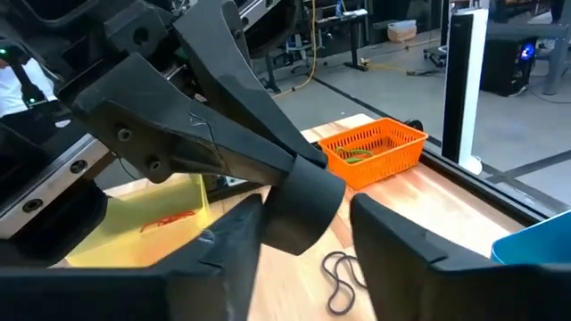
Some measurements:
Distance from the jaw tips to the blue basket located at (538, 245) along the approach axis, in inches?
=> 5.3 inches
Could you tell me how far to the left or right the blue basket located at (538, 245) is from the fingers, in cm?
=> 23.3 centimetres right
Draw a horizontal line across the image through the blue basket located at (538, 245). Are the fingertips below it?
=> no
